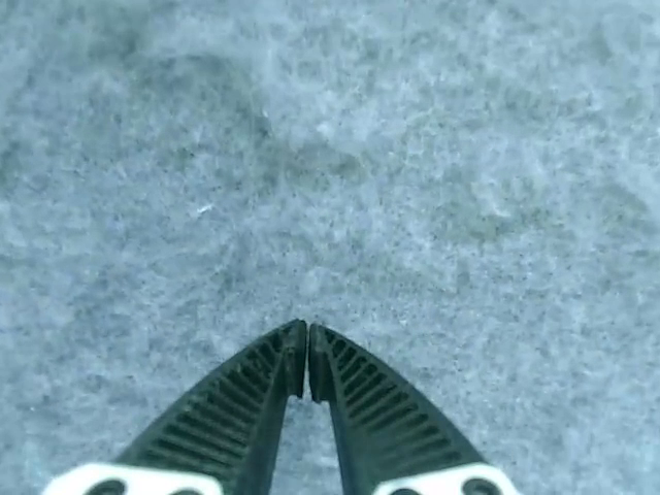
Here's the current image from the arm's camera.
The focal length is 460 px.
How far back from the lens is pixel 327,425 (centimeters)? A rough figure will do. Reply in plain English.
13cm.
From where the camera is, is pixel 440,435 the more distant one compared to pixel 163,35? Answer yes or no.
No
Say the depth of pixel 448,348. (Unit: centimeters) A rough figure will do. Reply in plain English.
The depth is 13cm.
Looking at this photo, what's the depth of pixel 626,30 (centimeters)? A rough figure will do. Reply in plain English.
Maybe 15cm.
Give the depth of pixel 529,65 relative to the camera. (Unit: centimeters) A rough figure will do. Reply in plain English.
Maybe 14cm.
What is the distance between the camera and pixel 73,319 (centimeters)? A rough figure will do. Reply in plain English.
I'd estimate 14cm.
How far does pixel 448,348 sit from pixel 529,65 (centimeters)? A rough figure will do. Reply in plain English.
Straight line: 9cm.
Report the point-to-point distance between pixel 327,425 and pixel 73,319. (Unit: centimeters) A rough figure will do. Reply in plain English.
About 8cm apart.
